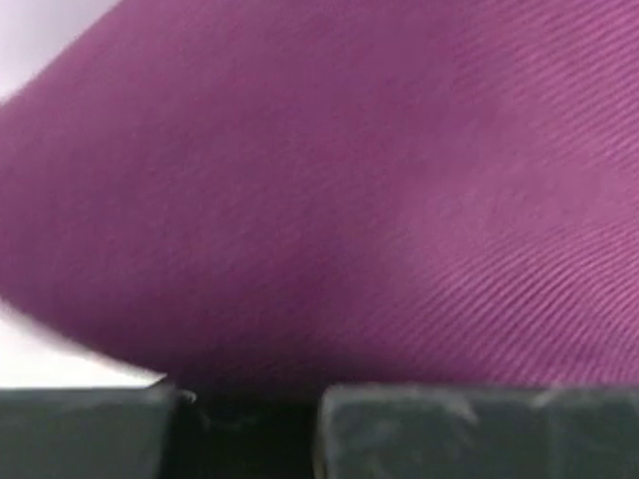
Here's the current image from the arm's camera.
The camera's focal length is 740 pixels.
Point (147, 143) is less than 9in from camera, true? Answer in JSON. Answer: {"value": true}
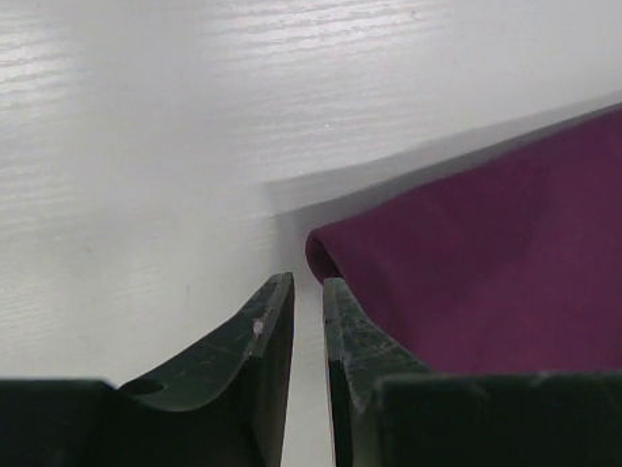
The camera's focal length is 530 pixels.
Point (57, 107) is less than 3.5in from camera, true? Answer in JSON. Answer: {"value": false}
